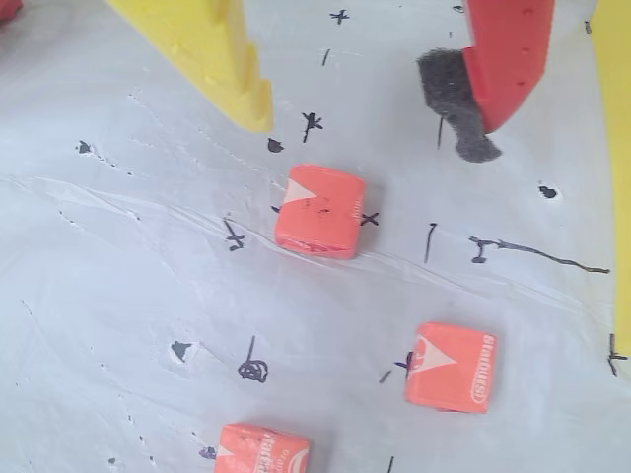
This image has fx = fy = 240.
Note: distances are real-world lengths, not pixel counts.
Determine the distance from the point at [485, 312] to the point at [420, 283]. roughly 0.047 metres
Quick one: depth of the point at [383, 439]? roughly 0.149 metres
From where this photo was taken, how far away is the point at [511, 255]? roughly 0.174 metres
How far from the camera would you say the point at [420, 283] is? roughly 0.171 metres
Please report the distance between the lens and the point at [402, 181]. roughly 0.186 metres
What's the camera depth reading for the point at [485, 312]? roughly 0.166 metres
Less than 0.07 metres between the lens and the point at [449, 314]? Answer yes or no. no
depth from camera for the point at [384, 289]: roughly 0.170 metres
